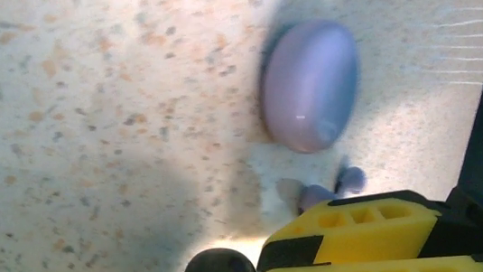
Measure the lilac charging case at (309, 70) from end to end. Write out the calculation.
Actual span ≈ 4.6 cm
Opposite edges: (302, 152), (314, 20)
Span in pixels = √((314 − 302)² + (152 − 20)²) = 133 px
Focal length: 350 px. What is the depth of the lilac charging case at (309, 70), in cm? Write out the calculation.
Depth = focal length × actual span / span in pixels = 350 × 4.6 / 133 = 12.1 cm
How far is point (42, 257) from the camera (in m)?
0.083
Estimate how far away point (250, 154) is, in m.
0.133
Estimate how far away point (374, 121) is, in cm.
22.0
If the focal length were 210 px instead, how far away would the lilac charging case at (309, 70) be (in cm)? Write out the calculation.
Depth = focal length × actual span / span in pixels = 210 × 4.6 / 133 = 7.3 cm
